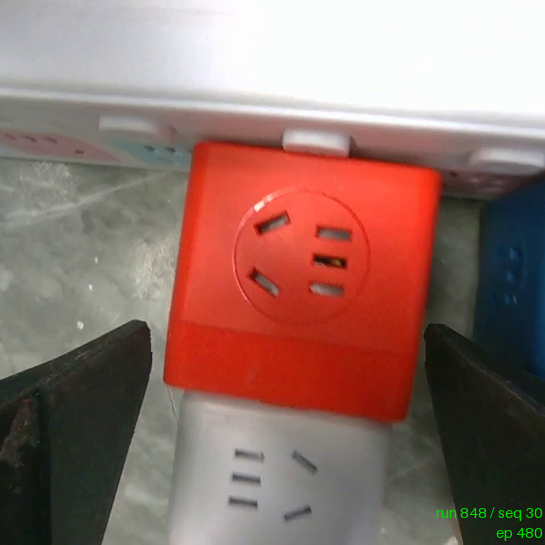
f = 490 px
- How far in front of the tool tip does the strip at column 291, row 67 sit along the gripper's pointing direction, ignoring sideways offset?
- 0.009 metres
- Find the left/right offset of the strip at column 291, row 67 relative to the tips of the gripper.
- right: 0.003 metres
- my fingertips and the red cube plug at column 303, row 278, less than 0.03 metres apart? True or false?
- false
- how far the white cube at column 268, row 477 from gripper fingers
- 0.042 metres
